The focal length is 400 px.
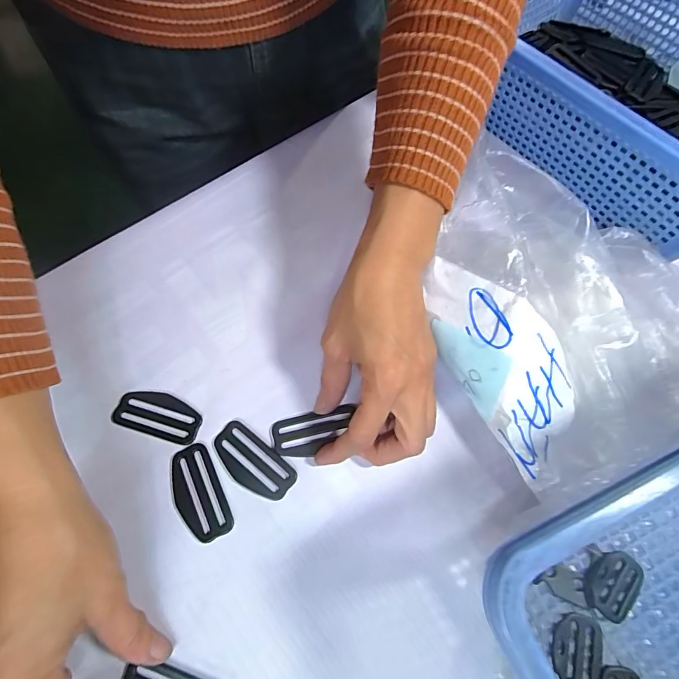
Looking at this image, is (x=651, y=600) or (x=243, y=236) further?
(x=243, y=236)

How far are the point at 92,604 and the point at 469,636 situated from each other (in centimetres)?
19.9

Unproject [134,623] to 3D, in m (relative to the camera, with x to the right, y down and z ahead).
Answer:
(-0.108, 0.149, 0.212)

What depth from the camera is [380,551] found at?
0.248 m

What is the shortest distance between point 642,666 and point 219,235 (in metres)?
0.385

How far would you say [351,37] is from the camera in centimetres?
38.5

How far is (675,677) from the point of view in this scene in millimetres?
206

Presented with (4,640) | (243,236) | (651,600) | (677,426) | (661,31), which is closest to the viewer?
(4,640)

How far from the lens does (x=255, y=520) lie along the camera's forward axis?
0.253 m

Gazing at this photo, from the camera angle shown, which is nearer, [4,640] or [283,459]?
[4,640]

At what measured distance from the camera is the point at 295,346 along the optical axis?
30.0 centimetres

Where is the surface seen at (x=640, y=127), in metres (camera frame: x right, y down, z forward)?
(0.190, -0.134, 0.255)

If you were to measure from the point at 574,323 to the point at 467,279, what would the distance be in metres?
0.074

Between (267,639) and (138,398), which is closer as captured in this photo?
(267,639)

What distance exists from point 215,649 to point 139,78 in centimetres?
41.8

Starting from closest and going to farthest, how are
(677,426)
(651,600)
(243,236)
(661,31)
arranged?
(651,600)
(677,426)
(243,236)
(661,31)

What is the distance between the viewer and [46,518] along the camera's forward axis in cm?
18.5

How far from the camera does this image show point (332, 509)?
257 mm

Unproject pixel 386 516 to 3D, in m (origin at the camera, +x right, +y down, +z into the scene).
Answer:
(0.030, 0.112, 0.255)

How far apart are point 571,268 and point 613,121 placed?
102mm

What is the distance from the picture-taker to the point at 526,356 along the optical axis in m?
0.245

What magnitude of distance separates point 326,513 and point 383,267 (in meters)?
0.157

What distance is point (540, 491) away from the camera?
244 millimetres
